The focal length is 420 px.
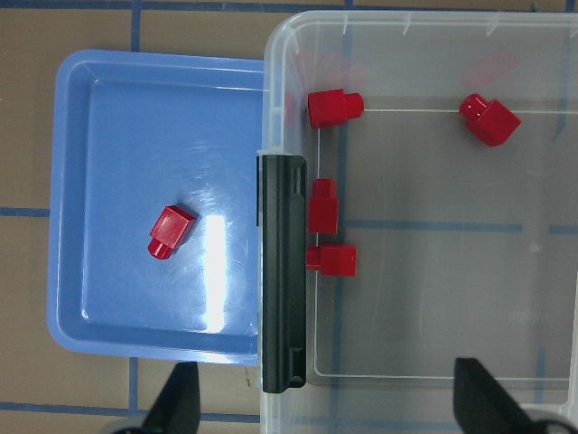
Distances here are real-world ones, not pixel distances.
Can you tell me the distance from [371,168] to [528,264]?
20.8cm

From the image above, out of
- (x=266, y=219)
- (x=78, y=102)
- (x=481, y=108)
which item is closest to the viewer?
(x=266, y=219)

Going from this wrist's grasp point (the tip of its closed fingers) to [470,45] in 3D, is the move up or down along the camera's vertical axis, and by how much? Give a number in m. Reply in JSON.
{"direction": "up", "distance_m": 0.192}

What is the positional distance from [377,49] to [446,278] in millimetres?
270

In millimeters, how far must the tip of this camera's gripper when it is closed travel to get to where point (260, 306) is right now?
159

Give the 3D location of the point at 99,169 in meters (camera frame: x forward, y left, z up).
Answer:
(0.482, 0.221, 0.057)

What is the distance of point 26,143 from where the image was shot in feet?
1.58

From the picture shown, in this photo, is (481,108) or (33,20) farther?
(33,20)

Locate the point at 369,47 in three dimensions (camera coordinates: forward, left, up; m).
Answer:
(0.333, -0.062, 0.136)

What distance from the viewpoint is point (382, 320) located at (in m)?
0.48

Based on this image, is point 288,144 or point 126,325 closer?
point 288,144

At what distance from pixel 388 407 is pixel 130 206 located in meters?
0.38

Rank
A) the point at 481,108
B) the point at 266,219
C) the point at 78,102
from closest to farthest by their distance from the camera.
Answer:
1. the point at 266,219
2. the point at 481,108
3. the point at 78,102

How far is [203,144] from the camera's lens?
477 mm

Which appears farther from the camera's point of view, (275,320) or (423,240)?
(423,240)

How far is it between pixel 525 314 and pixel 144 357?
0.43 m

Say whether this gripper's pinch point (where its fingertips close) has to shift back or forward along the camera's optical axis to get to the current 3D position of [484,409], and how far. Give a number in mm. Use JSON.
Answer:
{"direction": "back", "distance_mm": 38}

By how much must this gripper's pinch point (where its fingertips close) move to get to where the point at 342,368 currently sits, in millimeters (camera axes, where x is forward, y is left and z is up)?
(327, -47, -117)

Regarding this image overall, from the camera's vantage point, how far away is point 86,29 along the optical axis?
18.61 inches

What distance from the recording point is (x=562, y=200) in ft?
1.53

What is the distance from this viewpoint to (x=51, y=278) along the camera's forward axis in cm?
46.6

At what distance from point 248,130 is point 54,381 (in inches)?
14.89

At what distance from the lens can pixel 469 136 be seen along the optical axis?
1.526 feet

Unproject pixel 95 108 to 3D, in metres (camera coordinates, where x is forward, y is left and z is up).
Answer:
(0.477, 0.223, 0.126)

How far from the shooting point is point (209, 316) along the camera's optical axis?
490mm

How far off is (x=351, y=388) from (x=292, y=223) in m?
0.27

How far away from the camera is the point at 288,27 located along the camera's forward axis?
0.30 m
